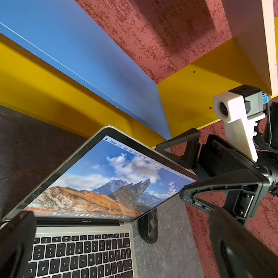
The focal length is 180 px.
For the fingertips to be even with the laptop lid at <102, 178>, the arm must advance 5.4 in.
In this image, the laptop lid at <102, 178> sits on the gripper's left.
